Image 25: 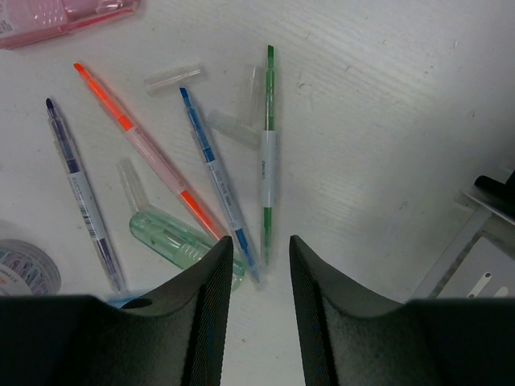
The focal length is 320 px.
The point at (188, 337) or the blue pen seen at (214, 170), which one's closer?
The point at (188, 337)
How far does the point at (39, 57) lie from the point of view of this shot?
Approximately 178 mm
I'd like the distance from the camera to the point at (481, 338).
Approximately 31 mm
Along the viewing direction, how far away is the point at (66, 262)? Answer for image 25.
Approximately 231 mm
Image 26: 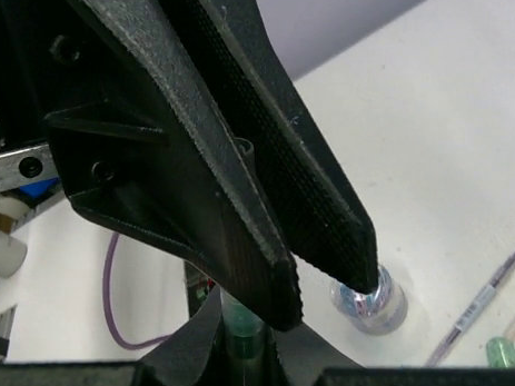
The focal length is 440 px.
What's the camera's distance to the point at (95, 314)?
Approximately 643 mm
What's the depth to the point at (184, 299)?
Approximately 569 mm
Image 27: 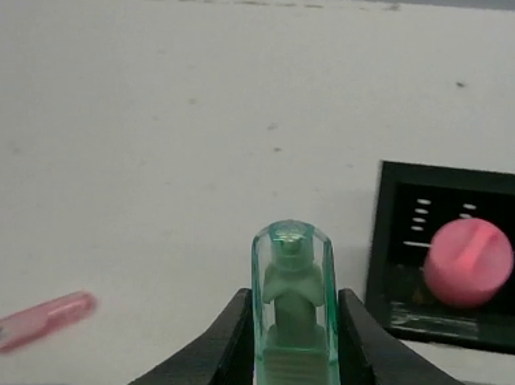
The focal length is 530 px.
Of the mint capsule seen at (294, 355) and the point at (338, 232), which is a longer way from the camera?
The point at (338, 232)
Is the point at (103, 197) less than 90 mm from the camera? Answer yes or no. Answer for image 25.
No
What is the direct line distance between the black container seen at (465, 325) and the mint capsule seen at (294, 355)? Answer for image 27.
Approximately 154 mm
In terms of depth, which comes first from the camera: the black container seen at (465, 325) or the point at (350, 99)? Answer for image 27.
The black container seen at (465, 325)
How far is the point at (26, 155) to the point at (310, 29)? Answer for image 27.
Approximately 318 mm
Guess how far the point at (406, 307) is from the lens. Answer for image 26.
Approximately 410 mm
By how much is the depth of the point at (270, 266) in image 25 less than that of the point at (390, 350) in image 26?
174 mm
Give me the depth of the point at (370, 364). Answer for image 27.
Approximately 89 mm
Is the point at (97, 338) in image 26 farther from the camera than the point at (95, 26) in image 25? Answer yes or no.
Yes
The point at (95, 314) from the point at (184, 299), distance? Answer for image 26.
Approximately 171 mm
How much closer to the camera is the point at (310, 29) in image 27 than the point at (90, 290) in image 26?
111 mm
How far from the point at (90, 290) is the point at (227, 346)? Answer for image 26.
Approximately 653 mm
